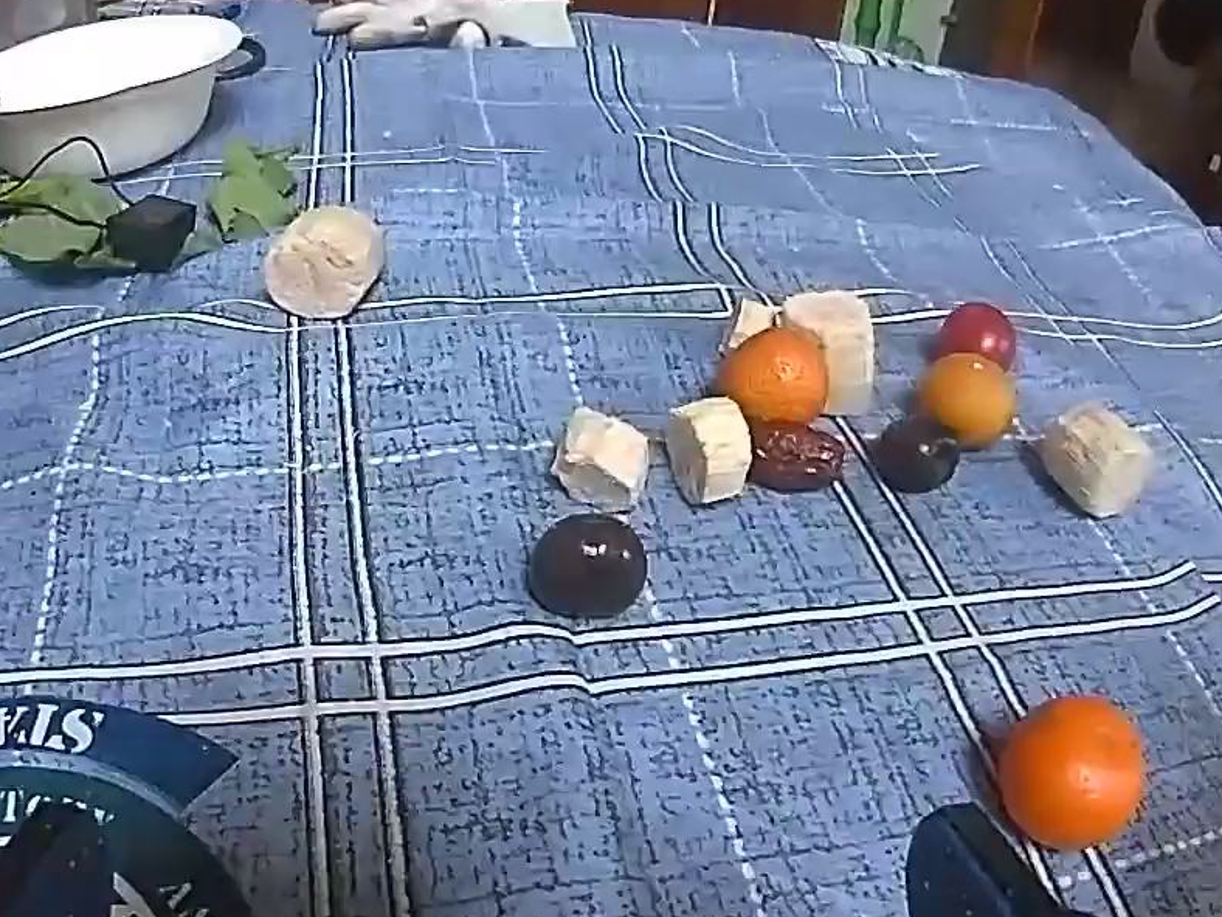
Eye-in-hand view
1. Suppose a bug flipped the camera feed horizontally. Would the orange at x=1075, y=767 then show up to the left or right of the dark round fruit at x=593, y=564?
Left.
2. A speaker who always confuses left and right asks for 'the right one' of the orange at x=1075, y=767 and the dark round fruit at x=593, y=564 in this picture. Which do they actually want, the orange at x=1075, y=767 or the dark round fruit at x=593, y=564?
The dark round fruit.
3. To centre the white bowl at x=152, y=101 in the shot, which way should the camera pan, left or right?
Left.
